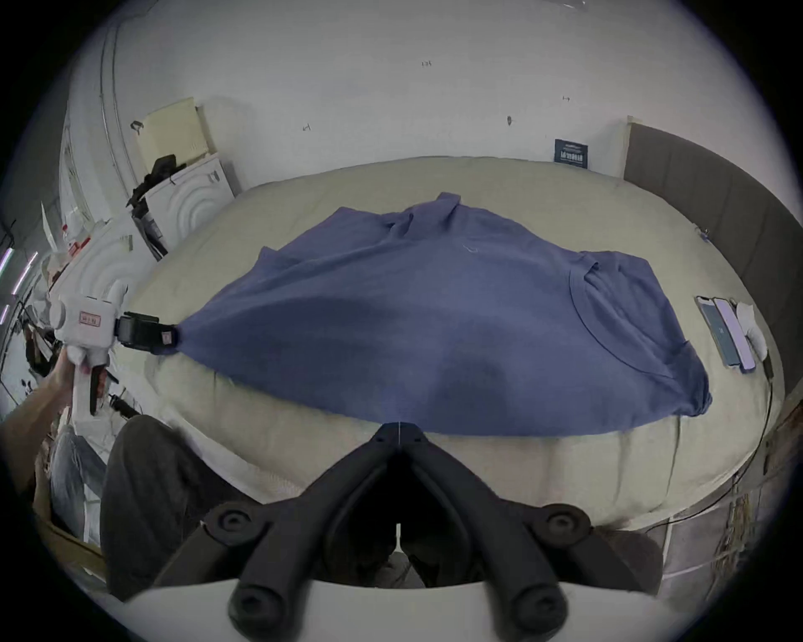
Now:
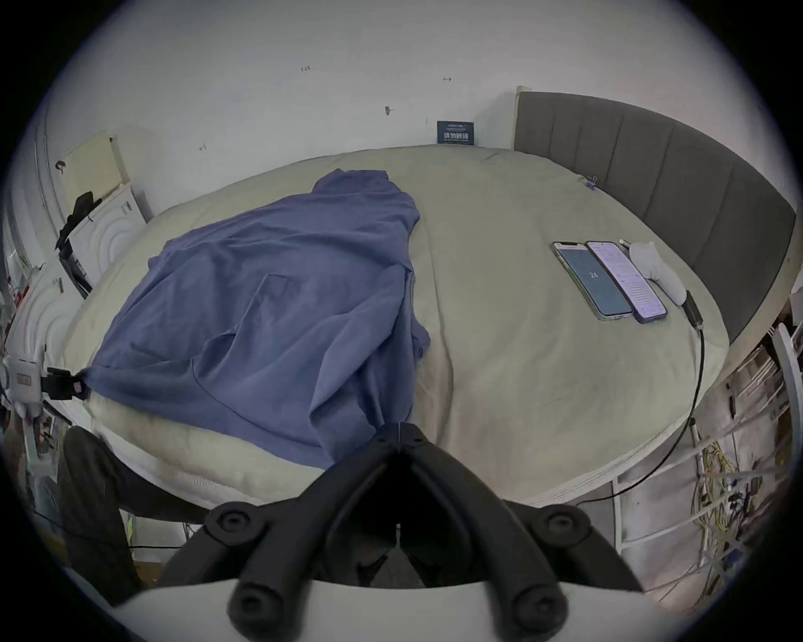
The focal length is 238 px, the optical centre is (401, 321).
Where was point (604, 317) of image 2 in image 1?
[727, 366]
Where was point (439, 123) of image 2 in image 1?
[557, 141]
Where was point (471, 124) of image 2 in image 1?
[585, 147]
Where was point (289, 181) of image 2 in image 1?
[429, 175]
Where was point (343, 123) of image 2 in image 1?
[464, 125]
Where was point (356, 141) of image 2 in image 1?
[477, 146]
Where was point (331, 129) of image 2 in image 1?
[451, 129]
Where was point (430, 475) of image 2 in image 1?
on the gripper
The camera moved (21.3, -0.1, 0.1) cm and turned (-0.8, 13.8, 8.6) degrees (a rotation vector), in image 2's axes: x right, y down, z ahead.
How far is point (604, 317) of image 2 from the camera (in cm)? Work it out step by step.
Same point in image 1: (727, 366)
Lens distortion: too large to triangulate
Depth by eye ≈ 20.7 cm
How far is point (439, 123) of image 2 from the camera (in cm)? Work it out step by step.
Same point in image 1: (557, 141)
Lens distortion: too large to triangulate
Depth by eye ≈ 83.2 cm
